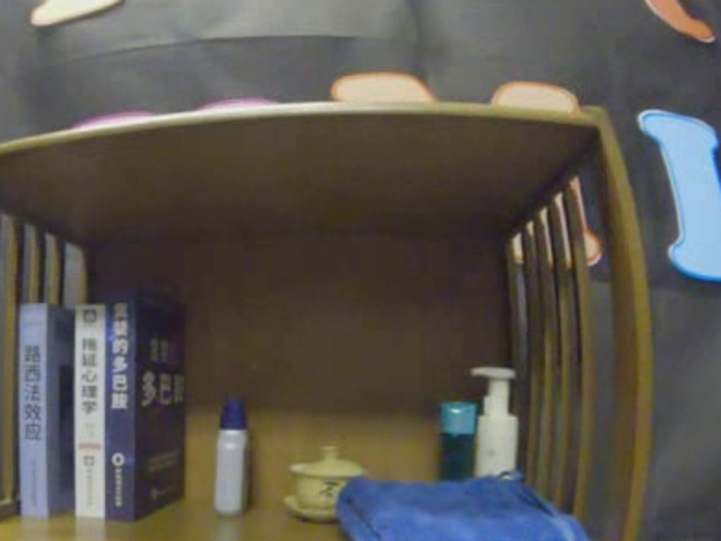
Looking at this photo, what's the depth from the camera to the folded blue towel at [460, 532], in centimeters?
about 39 centimeters

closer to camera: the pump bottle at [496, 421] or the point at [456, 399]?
the pump bottle at [496, 421]

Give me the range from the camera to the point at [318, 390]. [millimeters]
about 725 millimeters

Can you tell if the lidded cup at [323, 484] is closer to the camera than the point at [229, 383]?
yep

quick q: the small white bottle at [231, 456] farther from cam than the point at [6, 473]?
yep

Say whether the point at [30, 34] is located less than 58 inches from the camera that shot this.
yep

